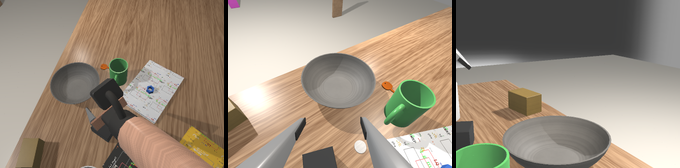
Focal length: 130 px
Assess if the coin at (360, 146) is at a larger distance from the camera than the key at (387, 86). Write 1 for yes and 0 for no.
0
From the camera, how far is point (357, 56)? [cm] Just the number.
44.4
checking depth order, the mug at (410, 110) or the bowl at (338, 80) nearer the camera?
mug
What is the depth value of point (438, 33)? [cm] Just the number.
60.4
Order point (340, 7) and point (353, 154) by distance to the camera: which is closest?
point (353, 154)
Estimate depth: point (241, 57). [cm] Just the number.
148.2
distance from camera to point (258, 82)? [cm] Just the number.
126.3
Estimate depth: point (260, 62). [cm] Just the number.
145.1
